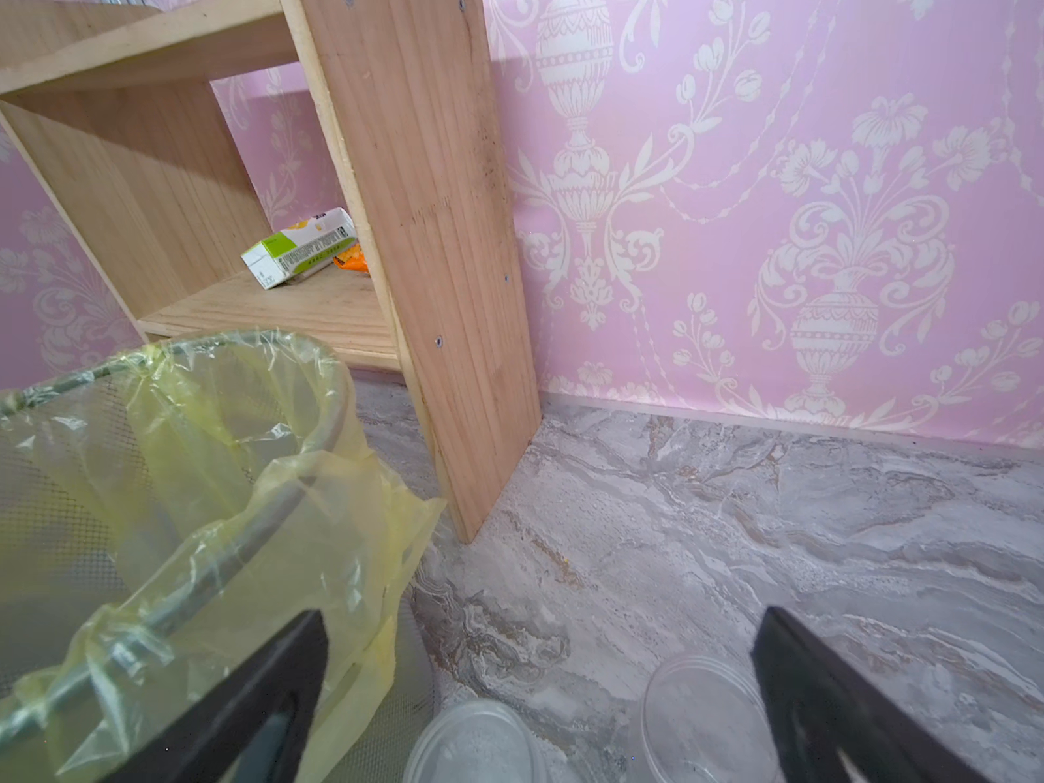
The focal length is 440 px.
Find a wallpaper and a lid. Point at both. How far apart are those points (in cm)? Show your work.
Wallpaper: at (840, 199), depth ≈ 42.5 cm
Lid: at (475, 746), depth ≈ 18.2 cm
Offset across the image ≈ 44.4 cm
Depth offset = 42.5 - 18.2 = 24.3 cm
Straight-line distance = √(offset across the image² + depth offset²) = √(44.4² + 24.3²) = 50.6 cm
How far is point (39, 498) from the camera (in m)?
0.24
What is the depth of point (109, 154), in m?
0.45
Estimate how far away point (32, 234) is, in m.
0.53
